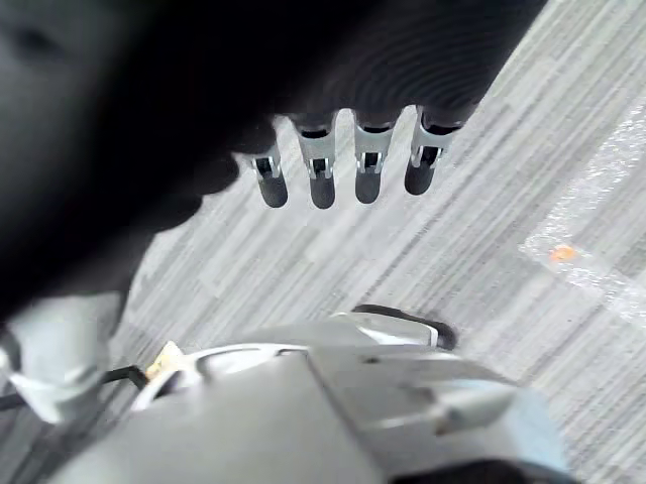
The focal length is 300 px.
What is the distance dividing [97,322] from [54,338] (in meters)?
0.010

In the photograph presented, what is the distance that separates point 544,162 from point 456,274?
0.753ft

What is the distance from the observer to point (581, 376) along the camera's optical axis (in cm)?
44.3

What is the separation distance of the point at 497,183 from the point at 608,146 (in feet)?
0.541

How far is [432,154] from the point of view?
0.490 feet

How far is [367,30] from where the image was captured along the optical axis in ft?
0.198

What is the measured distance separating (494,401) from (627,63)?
2.213ft

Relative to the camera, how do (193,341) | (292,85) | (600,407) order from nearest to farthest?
(292,85) < (600,407) < (193,341)

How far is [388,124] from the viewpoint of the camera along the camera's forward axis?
0.128 m

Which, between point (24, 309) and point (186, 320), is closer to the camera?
point (24, 309)

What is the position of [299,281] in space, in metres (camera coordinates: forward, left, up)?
(0.618, 0.032, -0.057)

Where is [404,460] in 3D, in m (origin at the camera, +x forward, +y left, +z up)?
(0.068, -0.020, -0.046)

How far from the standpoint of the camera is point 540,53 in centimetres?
51.8

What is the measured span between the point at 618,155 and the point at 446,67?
60.0cm

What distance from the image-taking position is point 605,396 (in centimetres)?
43.0

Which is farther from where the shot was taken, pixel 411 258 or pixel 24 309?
pixel 411 258

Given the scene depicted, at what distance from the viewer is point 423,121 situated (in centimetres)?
12.9

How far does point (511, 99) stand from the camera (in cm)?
52.4

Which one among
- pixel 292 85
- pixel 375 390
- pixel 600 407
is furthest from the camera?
pixel 600 407

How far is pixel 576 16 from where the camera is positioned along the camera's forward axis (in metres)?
0.505

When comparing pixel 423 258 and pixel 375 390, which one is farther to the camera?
pixel 423 258

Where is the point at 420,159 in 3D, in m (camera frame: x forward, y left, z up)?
(0.154, -0.053, 0.048)

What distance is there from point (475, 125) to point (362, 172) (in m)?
0.489
